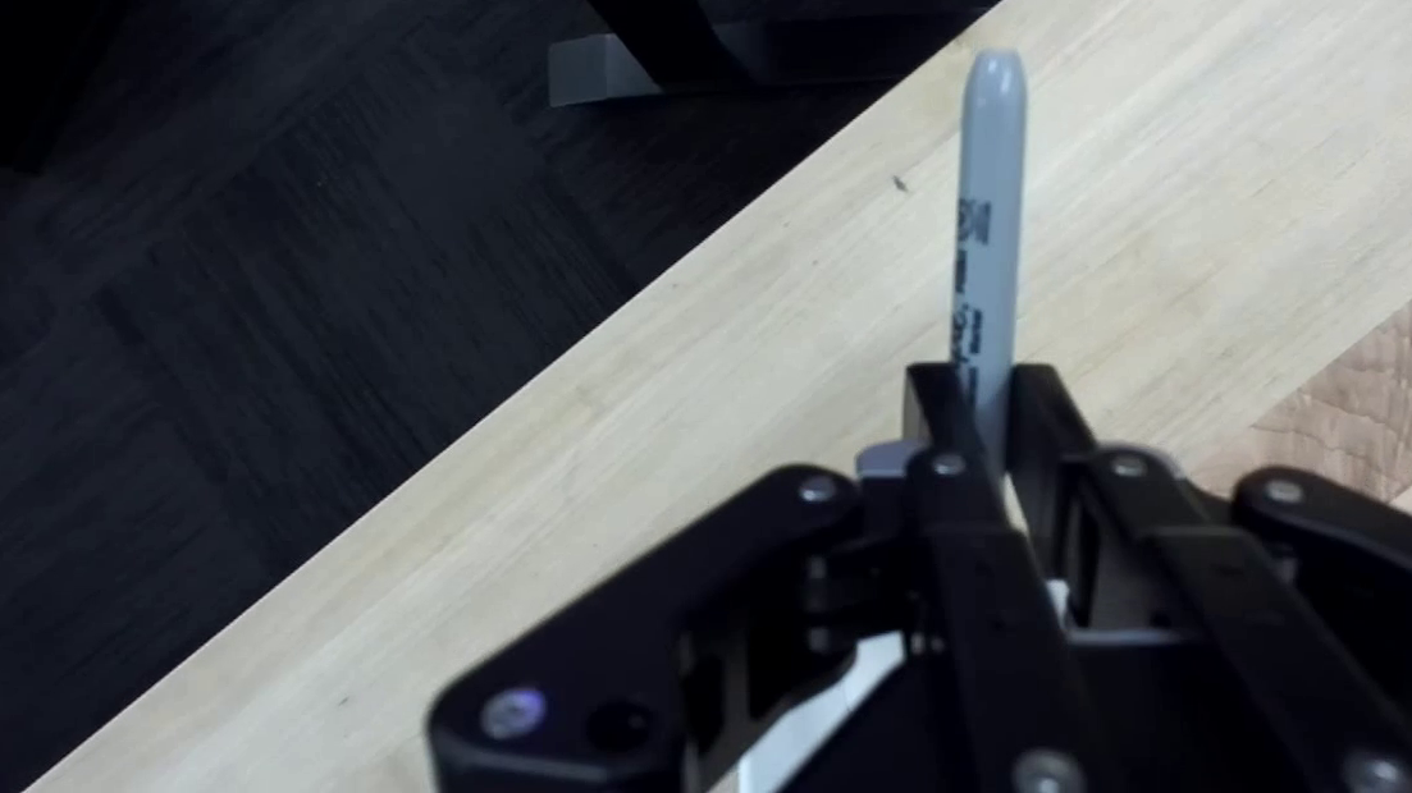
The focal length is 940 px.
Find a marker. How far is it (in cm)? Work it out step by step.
Pixel: (996, 87)
Edges: (955, 263), (1017, 266)
Size in pixels = √((1017 − 955)² + (266 − 263)²) = 62 px
Physical size ≈ 1.1 cm
Distance from the camera = focal length × physical size / size in pixels = 940 × 1.1 / 62 = 16.7 cm
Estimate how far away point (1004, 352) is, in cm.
16.8
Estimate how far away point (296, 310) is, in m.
1.261
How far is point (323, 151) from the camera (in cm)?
127.2
